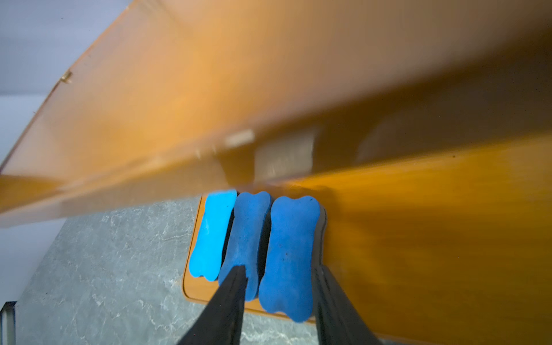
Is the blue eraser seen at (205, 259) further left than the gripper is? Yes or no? yes
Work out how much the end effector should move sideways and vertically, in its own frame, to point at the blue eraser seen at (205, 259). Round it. left by 6 centimeters, down by 4 centimeters
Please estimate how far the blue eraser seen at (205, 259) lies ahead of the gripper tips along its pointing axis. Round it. 5 centimeters
